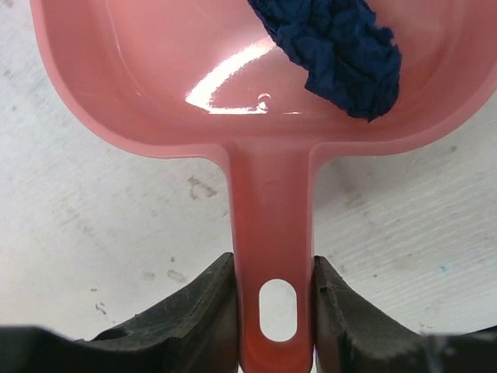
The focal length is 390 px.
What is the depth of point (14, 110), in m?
0.174
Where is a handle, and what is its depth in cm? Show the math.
Location: (268, 169)
Edge pixels: (236, 266), (311, 266)
Size in pixels = 311 - 236 = 75 px
Real size: about 2.3 cm
Distance from the camera = focal length * real size / size in pixels = 390 * 2.3 / 75 = 12.0 cm
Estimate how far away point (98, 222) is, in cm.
20.4
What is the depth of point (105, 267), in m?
0.220
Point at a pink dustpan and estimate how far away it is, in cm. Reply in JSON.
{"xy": [174, 77], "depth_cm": 14.5}
